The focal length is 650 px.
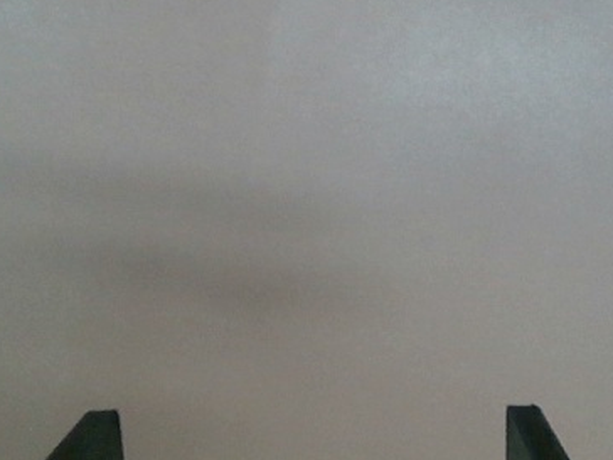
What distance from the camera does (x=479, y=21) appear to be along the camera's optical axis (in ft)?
1.911

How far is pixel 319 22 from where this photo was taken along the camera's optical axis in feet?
1.964

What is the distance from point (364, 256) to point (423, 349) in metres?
0.109

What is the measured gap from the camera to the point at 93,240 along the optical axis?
26.01 inches

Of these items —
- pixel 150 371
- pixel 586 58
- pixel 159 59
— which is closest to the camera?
pixel 586 58

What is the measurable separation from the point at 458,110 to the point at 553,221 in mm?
140

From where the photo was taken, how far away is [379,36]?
0.595 meters

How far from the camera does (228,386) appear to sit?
67.4 centimetres

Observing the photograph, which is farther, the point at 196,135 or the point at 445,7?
the point at 196,135

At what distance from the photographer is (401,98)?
604 mm

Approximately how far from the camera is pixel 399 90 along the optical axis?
0.603 meters

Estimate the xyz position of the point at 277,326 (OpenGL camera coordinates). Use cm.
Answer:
(-2.8, -9.4, -65.8)

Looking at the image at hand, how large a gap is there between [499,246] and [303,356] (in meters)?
0.220

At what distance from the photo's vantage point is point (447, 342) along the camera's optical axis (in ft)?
2.105

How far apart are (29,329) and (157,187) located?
197mm

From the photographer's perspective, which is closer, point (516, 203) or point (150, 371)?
point (516, 203)

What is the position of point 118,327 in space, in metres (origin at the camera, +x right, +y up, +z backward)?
(-0.185, -0.096, -0.674)

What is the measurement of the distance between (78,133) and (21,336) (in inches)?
8.41

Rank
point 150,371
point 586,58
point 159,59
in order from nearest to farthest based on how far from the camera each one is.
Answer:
1. point 586,58
2. point 159,59
3. point 150,371

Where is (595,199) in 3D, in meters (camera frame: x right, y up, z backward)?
(0.276, 0.029, -0.601)

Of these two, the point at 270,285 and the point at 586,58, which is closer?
the point at 586,58

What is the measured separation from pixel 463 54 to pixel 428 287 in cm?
22.5

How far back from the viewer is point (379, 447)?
67.0cm
